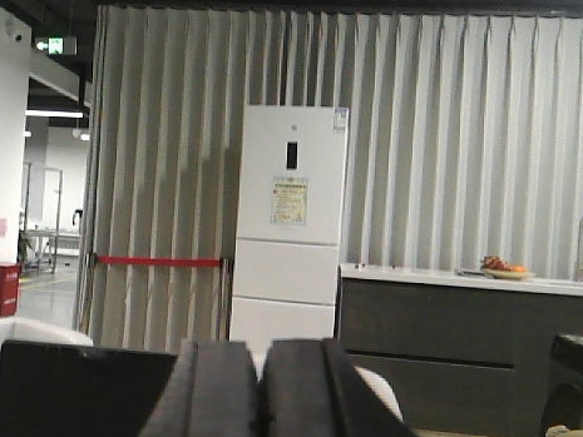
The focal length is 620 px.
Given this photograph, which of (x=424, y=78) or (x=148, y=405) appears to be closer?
(x=148, y=405)

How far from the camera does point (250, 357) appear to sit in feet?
0.368

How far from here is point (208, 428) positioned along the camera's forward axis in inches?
3.53

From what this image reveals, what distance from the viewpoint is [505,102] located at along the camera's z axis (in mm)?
4114

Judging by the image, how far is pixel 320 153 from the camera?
3444 mm

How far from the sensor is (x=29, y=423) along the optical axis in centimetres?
87.2

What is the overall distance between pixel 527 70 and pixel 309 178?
5.615 ft

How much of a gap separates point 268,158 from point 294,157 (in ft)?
0.466

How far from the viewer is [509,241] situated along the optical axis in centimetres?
411.1

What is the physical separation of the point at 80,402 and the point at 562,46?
4.020 metres

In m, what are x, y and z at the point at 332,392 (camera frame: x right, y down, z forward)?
(0.007, 0.028, 0.100)

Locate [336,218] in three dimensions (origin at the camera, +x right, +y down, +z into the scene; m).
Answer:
(0.248, 0.000, 3.435)

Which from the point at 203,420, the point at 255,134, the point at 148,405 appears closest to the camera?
the point at 203,420

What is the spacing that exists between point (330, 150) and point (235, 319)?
3.597 feet

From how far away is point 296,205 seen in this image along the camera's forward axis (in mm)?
3461

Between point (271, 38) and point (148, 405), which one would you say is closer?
point (148, 405)

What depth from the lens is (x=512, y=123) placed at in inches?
161.81

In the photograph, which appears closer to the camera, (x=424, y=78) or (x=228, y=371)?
(x=228, y=371)

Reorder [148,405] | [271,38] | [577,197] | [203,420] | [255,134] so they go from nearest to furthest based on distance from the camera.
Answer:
1. [203,420]
2. [148,405]
3. [255,134]
4. [577,197]
5. [271,38]

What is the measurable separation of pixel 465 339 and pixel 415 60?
1.861 meters

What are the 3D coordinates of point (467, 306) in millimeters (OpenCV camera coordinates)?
(976, 490, 3538)

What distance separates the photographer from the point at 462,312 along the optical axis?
11.610 ft

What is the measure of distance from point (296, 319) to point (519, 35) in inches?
92.61
